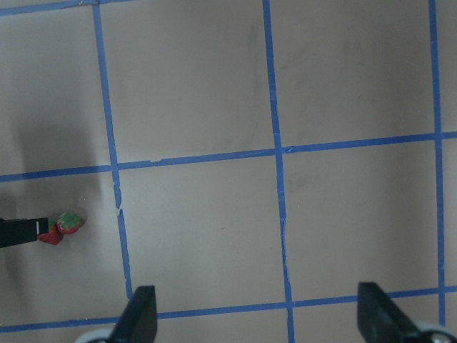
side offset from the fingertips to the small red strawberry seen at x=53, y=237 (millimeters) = left 271
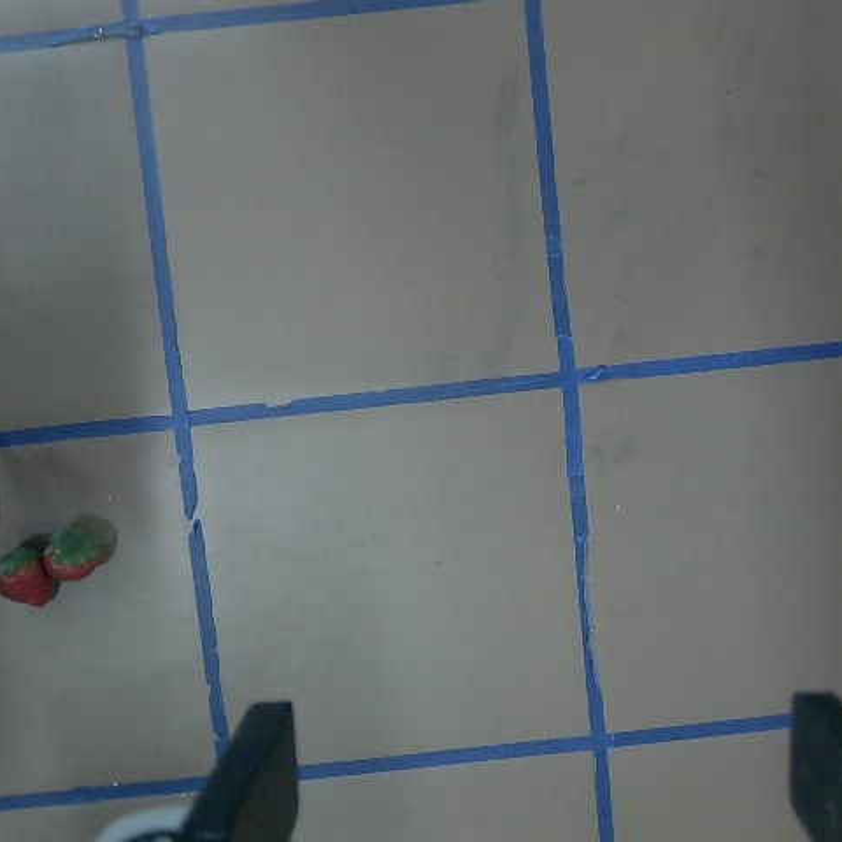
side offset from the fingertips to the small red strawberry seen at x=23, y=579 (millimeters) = left 288
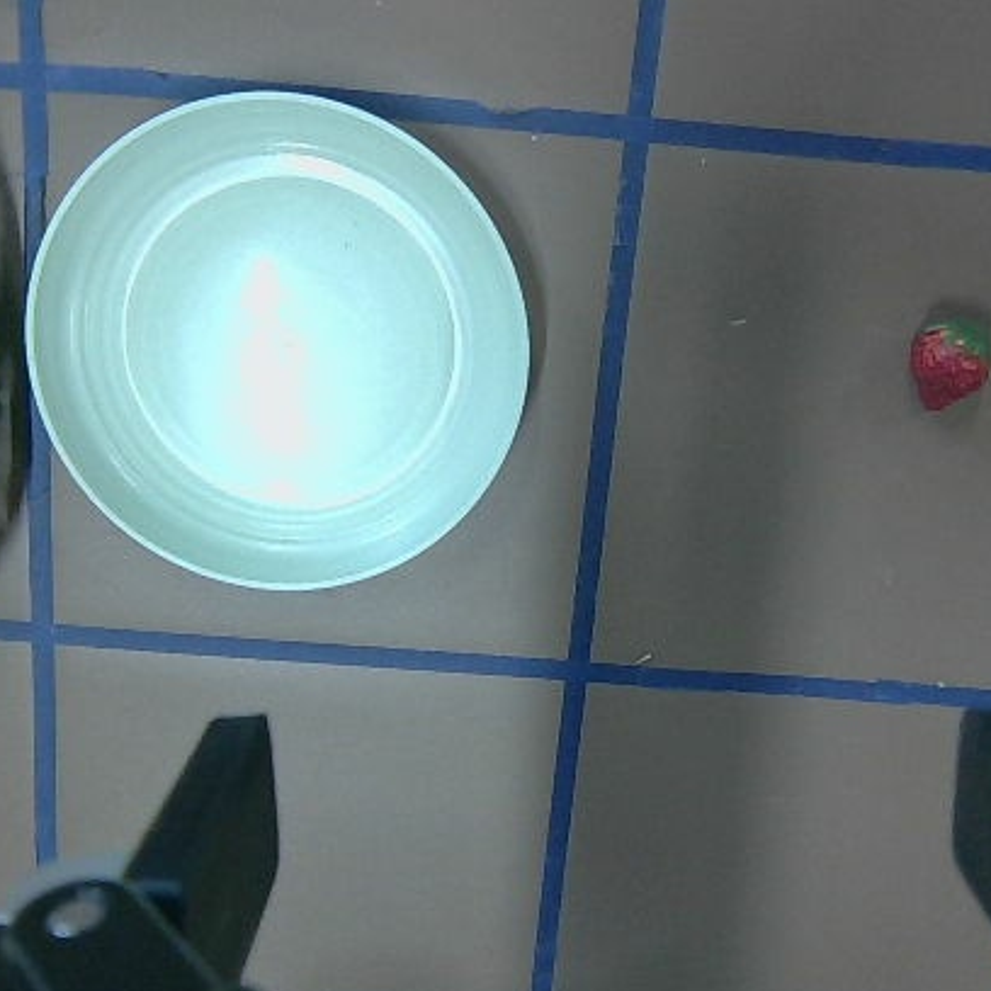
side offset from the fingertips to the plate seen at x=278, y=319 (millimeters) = left 122
